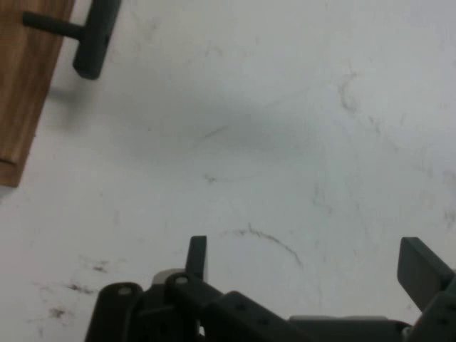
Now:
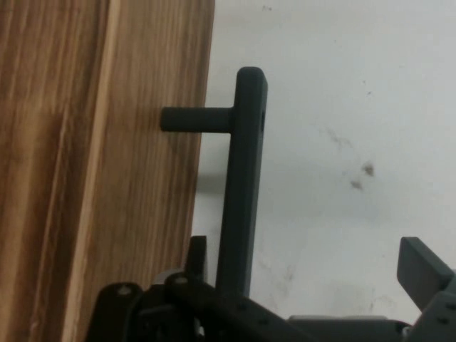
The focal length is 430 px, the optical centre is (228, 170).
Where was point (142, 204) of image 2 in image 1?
out of view
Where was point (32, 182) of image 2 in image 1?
out of view
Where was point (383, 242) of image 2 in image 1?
[223, 14]
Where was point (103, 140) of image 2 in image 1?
out of view
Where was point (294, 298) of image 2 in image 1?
[154, 43]
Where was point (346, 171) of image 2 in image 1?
out of view
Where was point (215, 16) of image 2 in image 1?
out of view
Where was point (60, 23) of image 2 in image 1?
out of view
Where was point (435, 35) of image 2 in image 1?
out of view
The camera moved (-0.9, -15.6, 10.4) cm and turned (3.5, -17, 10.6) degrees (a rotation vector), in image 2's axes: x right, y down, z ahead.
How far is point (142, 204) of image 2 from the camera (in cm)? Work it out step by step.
In image 1: out of view, so can't triangulate
Depth ≈ 21.4 cm
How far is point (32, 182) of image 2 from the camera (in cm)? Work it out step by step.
In image 1: out of view, so can't triangulate
Depth ≈ 16.4 cm
